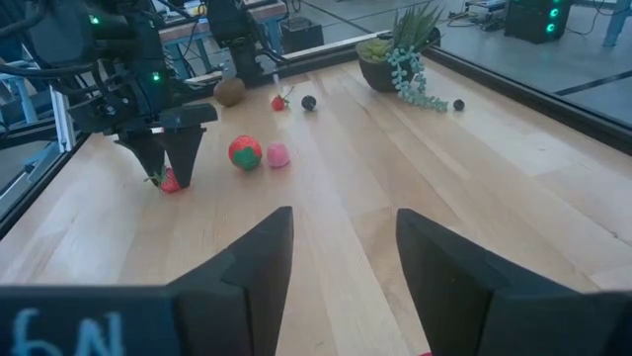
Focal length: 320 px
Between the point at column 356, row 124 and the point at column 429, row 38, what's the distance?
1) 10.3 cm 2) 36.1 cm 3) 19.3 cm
3
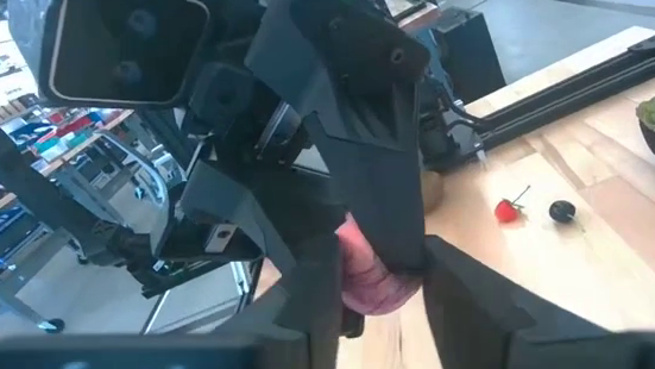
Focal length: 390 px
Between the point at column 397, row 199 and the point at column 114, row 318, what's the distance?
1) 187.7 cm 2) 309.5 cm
2
